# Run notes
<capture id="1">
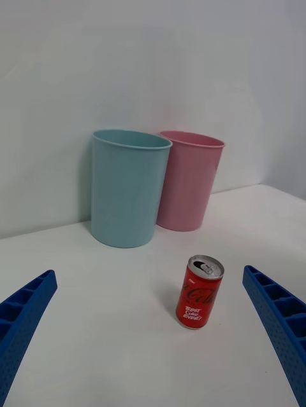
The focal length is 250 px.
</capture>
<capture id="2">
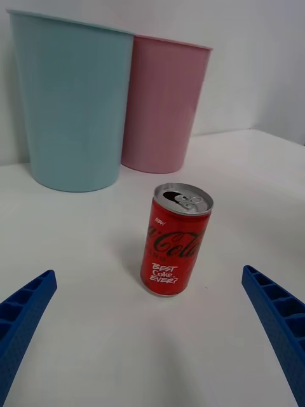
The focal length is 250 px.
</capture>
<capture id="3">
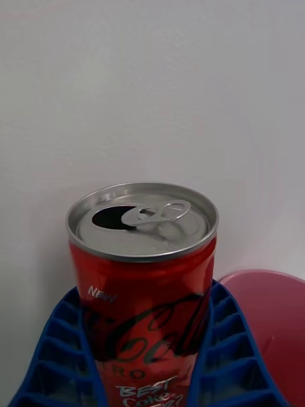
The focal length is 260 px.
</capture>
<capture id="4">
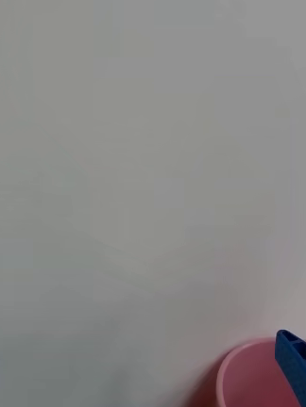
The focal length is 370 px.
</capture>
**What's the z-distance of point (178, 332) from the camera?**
25.5 centimeters.

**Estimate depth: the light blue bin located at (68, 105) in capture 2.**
31.9 centimeters.

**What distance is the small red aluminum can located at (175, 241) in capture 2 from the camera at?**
21.0 centimeters.

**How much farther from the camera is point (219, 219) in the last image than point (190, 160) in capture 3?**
5.4 centimeters.

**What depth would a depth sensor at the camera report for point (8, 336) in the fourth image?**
17.0 centimeters.

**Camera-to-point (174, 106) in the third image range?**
16.4 centimeters.

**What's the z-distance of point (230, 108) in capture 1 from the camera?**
76.0 centimeters.

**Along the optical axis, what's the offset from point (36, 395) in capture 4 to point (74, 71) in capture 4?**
-3.4 centimeters.

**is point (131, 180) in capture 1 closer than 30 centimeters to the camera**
No.

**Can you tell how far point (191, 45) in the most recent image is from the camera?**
19.1 centimeters.

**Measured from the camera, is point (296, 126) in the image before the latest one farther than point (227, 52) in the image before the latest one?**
Yes.

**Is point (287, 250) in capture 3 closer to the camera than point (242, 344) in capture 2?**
No.

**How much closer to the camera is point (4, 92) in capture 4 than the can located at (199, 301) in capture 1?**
20.9 centimeters.

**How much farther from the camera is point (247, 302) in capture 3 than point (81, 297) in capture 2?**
8.9 centimeters.

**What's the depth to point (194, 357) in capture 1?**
33.8 centimeters.

